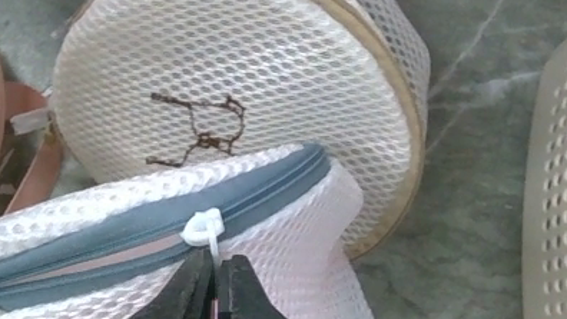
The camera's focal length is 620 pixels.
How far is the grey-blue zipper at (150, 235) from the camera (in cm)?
14.8
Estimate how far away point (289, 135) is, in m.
0.25
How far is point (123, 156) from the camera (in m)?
0.28
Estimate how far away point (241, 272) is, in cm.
12.6
